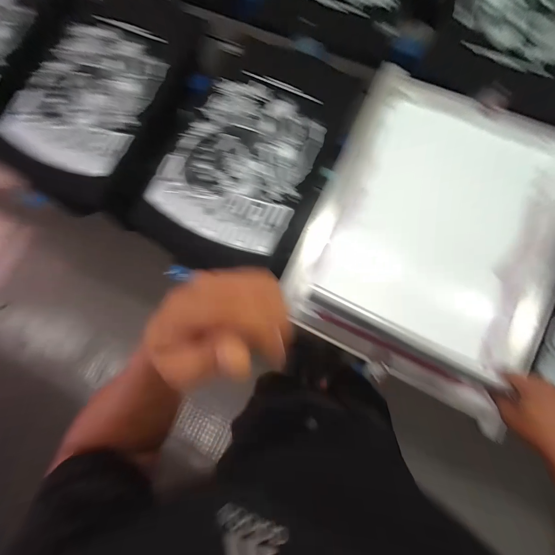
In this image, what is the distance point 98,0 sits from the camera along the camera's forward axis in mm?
726

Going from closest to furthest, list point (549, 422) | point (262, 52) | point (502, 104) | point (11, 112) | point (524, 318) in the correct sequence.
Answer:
point (549, 422), point (524, 318), point (502, 104), point (11, 112), point (262, 52)

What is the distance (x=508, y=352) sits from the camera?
517 millimetres

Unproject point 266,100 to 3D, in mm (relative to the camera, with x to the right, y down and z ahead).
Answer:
(-30, -484, 657)

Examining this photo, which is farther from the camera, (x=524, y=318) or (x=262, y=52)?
(x=262, y=52)

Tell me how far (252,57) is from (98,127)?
21.96 inches

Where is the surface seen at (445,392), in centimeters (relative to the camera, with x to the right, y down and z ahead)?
(39.1, 26.9, 56.0)

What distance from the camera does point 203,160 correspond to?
638 mm

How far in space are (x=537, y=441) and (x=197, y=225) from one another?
742 mm

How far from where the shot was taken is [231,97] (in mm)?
656

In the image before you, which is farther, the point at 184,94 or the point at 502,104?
the point at 184,94

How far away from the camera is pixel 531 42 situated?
0.619m

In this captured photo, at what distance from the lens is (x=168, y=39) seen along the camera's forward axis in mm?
719

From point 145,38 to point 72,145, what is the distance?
1.267ft

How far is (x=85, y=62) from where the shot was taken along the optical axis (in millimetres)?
680

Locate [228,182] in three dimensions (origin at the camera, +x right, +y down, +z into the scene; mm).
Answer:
(-127, -249, 627)

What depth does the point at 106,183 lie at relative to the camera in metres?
0.653

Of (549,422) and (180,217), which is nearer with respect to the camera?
(549,422)

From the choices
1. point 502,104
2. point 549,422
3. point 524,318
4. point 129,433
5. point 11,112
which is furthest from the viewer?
point 11,112

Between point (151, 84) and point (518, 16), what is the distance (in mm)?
1002

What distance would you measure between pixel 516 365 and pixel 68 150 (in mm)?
1199

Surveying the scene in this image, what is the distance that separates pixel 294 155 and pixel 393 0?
535 millimetres

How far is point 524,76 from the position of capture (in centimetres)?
53.6
